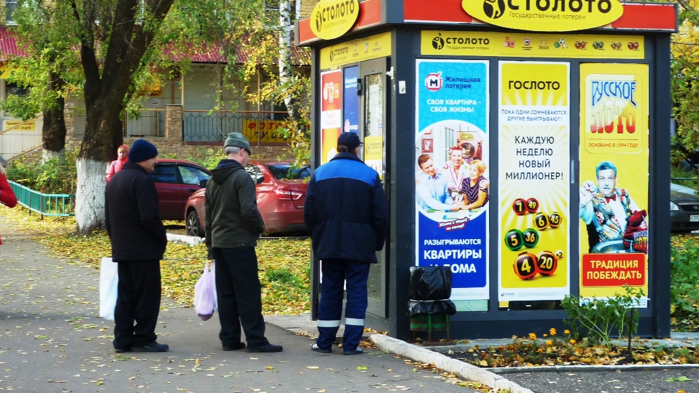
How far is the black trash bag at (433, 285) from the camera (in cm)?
954.7
